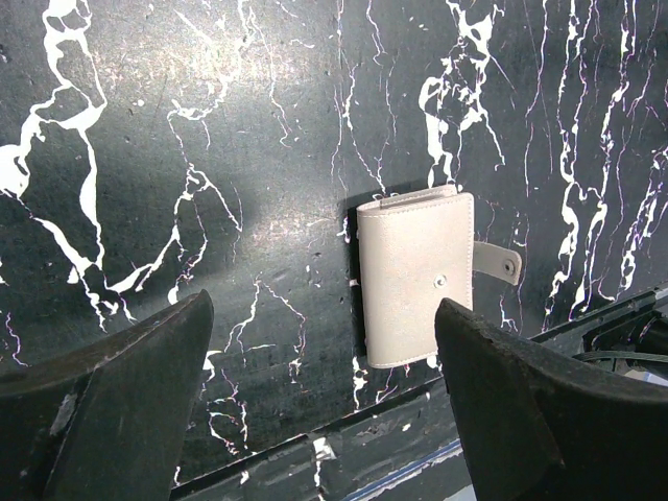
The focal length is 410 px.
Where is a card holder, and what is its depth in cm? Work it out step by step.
Location: (421, 255)
Opposite edges: (363, 288), (518, 255)
Size in the image = sqrt((518 - 363)^2 + (288 - 255)^2) = 158 px
Actual size ≈ 9.4 cm
Depth = focal length * actual size / size in the image = 410 * 9.4 / 158 = 24.4 cm
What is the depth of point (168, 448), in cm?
11.0
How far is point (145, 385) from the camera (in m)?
0.096
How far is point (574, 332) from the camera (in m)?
0.389
